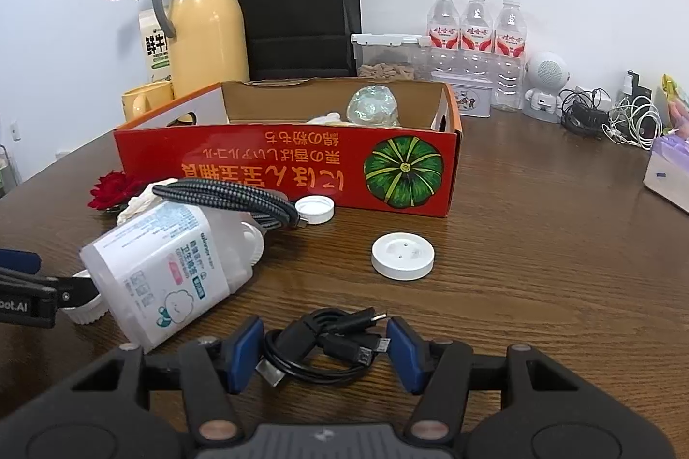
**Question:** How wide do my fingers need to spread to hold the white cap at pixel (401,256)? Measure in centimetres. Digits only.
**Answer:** 4.0

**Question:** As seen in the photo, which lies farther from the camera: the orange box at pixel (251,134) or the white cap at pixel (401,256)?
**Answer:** orange box

